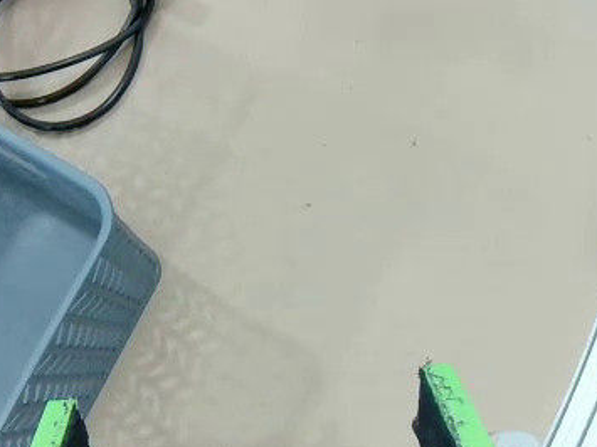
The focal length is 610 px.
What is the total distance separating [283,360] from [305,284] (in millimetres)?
50

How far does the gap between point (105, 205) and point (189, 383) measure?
155mm

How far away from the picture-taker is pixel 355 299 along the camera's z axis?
0.383 metres

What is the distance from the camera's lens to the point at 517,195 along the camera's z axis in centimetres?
39.3

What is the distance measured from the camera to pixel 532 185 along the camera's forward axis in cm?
39.4

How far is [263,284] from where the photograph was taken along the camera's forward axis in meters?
0.387

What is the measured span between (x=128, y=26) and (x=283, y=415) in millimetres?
296

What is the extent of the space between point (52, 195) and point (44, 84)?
0.095 metres

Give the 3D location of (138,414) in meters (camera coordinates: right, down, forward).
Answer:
(-0.102, 0.124, 0.372)

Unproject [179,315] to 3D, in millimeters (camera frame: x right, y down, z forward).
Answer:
(-77, 59, 385)

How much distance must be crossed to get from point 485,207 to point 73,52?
0.322 m

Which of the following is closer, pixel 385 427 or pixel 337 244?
pixel 385 427

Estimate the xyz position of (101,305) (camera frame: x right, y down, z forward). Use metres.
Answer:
(-0.102, 0.043, 0.303)

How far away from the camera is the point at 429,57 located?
41.7cm

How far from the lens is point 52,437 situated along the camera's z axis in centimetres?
11.1

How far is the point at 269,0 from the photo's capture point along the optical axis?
0.434 meters

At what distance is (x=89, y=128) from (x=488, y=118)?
0.283 metres

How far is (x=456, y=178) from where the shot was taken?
0.397 m

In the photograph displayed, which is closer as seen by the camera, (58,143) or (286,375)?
(286,375)

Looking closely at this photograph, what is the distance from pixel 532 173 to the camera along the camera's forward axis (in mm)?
396

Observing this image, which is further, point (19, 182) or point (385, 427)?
point (19, 182)
